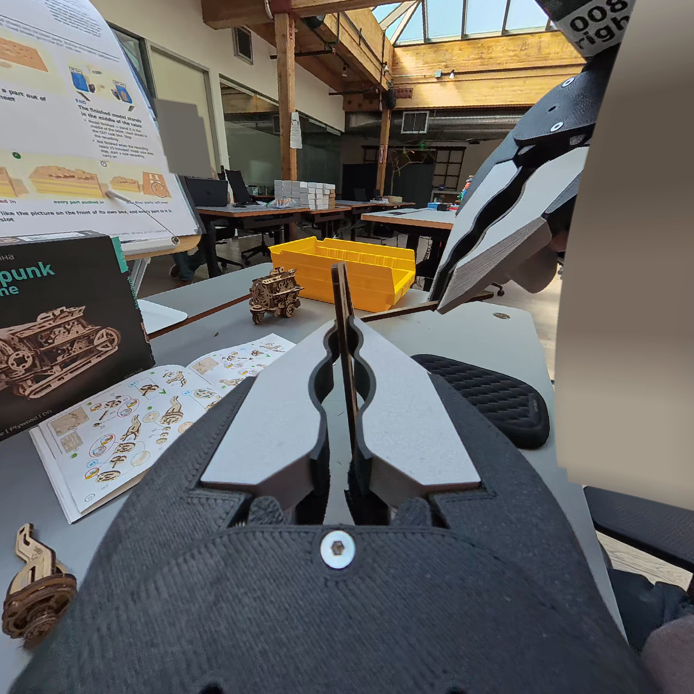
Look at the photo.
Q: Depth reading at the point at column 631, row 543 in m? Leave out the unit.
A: 0.355
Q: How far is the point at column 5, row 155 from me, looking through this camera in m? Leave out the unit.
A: 0.316
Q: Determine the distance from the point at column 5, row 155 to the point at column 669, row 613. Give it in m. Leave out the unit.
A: 0.848
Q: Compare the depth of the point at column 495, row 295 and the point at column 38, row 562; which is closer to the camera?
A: point at column 38, row 562
